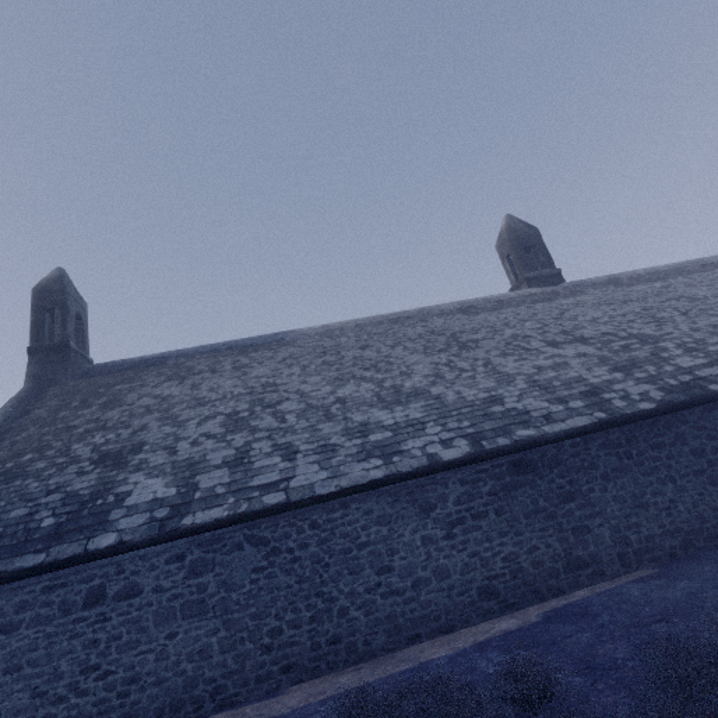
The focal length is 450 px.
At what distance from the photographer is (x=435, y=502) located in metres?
9.14

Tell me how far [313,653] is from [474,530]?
12.0 feet

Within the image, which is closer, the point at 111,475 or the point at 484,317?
the point at 111,475

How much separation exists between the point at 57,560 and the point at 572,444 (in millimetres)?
10152

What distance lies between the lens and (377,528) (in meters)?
8.82

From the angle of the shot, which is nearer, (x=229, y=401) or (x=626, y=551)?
(x=626, y=551)

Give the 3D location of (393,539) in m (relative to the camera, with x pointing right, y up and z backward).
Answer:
(0.64, -3.45, -8.79)

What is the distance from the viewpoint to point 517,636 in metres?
7.43

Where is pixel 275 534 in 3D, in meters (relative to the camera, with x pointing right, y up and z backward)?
(-1.57, -3.27, -8.53)

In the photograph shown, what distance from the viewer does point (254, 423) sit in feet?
36.5

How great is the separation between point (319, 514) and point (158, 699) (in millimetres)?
3752

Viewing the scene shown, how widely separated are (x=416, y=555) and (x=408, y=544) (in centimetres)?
25

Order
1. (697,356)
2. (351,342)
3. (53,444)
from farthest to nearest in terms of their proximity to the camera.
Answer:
(351,342)
(697,356)
(53,444)

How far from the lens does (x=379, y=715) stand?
4.70 m

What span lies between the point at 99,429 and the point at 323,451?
20.0 ft

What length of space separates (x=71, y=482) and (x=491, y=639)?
28.7 ft

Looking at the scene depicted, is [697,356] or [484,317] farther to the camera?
[484,317]

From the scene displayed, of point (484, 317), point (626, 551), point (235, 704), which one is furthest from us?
point (484, 317)

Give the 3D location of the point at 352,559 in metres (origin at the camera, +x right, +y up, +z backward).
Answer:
(-0.13, -3.73, -8.58)

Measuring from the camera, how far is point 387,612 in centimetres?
838

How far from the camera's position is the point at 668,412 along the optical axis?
34.2 feet

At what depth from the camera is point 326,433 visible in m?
10.5

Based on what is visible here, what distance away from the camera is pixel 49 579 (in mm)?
7815
